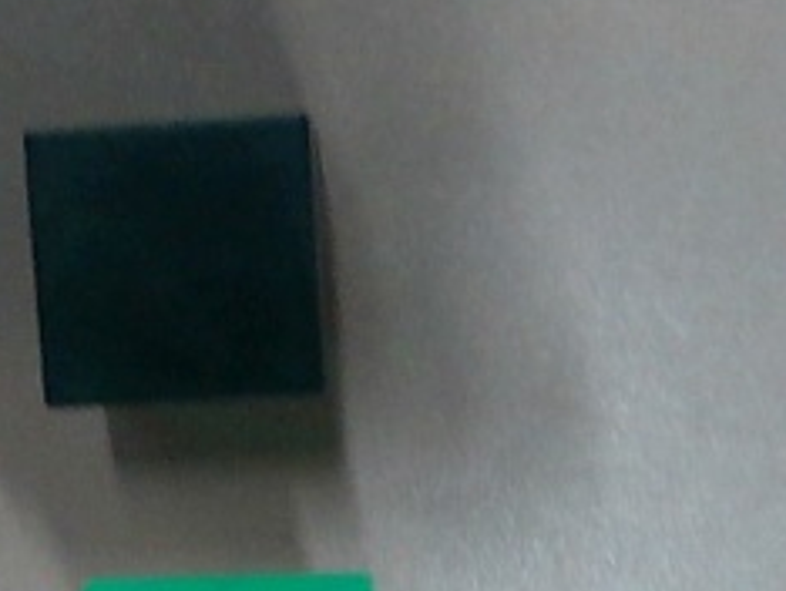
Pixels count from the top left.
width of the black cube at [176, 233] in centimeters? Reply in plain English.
Side to side, the width of the black cube at [176, 233] is about 3.4 cm.

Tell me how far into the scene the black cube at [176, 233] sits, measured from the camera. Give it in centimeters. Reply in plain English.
Measured from the camera, the black cube at [176, 233] is 15.5 cm away.

